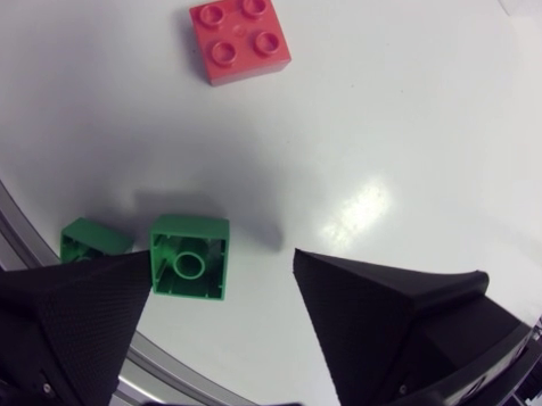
- Which has the larger distance to the camera, the spot at pixel (354, 274) or the spot at pixel (363, 56)?
- The spot at pixel (363, 56) is farther.
- The spot at pixel (371, 133) is less than 0.2 metres from camera, true? (Y/N)
- Y
- Tell me the distance between the camera and the spot at pixel (351, 340).
- Close to 0.070 metres.
- Are the camera and the spot at pixel (196, 383) separated by more than 0.069 metres? (Y/N)
- Y
- Next, the distance between the spot at pixel (196, 383) and the spot at pixel (175, 323).
- Approximately 0.051 metres.
- Checking: how far is the spot at pixel (175, 323) from my camera right now?
- It's about 0.132 metres away.
- How far into the scene is the spot at pixel (358, 117), counting from the camera?
- It's about 0.114 metres away.
